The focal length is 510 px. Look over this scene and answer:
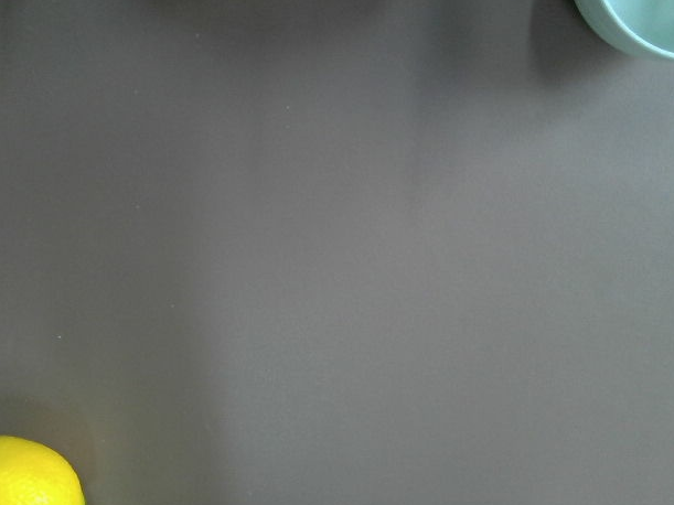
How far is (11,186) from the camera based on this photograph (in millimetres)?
303

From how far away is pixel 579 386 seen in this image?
36.3 centimetres

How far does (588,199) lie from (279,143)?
209 millimetres

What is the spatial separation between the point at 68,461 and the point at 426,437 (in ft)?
0.783

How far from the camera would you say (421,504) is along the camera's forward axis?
36.4 cm

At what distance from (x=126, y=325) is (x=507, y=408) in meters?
0.264

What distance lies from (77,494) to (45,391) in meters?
0.066

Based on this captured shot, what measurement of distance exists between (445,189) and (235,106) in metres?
0.142

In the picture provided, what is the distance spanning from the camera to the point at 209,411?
13.27 inches

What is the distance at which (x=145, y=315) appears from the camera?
1.060 feet

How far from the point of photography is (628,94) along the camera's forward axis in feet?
1.101

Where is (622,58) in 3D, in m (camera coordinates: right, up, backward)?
(0.186, 0.126, -0.332)

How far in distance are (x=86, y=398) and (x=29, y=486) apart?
0.058 meters

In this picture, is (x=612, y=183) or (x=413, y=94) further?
(x=612, y=183)

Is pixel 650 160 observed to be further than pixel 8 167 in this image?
Yes

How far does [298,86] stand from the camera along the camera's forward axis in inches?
12.30

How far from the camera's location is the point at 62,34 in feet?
0.966

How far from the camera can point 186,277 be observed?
0.322 metres

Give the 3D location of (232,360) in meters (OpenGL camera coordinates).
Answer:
(-0.069, -0.070, -0.333)

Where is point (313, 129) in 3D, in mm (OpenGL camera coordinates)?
(-14, 77, -317)

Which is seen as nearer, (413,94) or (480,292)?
(413,94)
